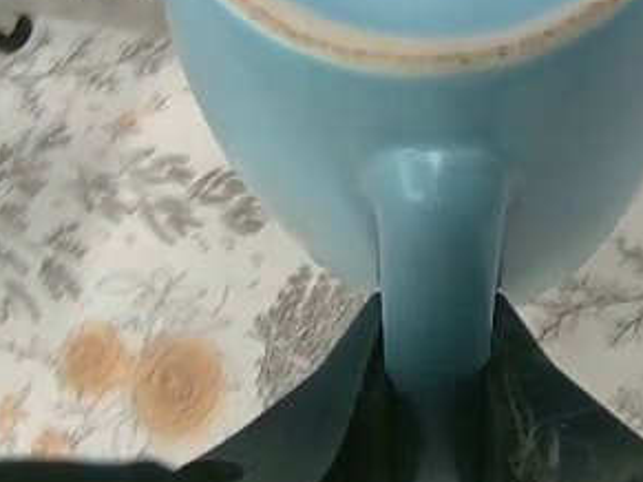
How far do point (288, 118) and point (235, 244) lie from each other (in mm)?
256

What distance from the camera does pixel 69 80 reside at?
404mm

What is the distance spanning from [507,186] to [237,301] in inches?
9.91

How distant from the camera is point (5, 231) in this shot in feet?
1.289

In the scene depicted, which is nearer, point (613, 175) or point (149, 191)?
point (613, 175)

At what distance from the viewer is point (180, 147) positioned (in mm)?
371

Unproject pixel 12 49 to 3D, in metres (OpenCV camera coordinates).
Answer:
(-0.142, -0.089, 0.421)

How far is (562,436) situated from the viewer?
84mm

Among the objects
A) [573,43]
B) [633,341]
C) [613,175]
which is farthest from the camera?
[633,341]

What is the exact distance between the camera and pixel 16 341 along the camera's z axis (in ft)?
1.228

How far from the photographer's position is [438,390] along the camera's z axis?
0.367ft

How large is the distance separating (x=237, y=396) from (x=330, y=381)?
0.231 m

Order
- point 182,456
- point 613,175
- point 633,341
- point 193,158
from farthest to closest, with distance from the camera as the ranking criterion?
point 193,158, point 182,456, point 633,341, point 613,175

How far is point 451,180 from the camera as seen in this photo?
92 millimetres

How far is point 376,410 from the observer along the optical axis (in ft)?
0.309

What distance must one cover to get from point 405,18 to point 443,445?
6.2cm

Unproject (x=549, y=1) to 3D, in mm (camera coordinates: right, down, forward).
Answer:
(22, -23, 79)

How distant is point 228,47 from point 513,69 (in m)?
0.029

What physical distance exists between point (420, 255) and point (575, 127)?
0.022 meters

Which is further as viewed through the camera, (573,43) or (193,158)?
(193,158)

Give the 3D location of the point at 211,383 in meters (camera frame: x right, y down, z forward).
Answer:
(-0.040, 0.053, 0.335)

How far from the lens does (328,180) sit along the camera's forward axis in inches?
3.95

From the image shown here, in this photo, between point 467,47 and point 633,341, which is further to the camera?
point 633,341
